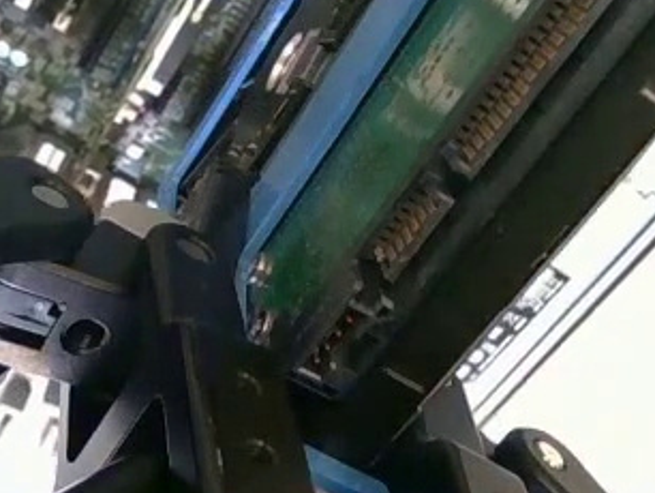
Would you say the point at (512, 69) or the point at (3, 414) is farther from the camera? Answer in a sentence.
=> Comparing how far the point at (512, 69) and the point at (3, 414) are from the camera, the farther is the point at (3, 414).
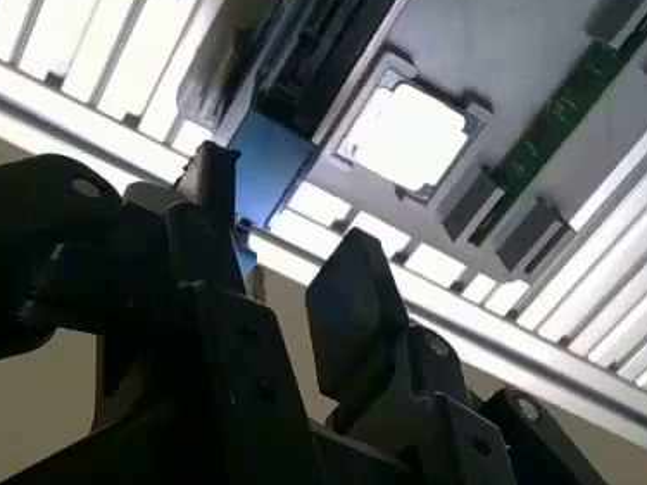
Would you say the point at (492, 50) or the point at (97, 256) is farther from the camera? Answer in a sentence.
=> Comparing how far the point at (492, 50) and the point at (97, 256) are from the camera, the farther is the point at (492, 50).
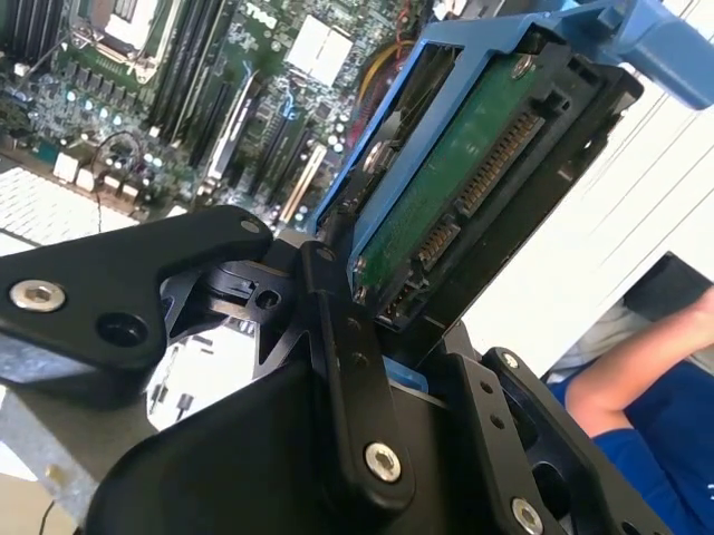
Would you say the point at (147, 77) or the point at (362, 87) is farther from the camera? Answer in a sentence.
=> Comparing how far the point at (147, 77) and the point at (362, 87) are from the camera, the farther is the point at (147, 77).
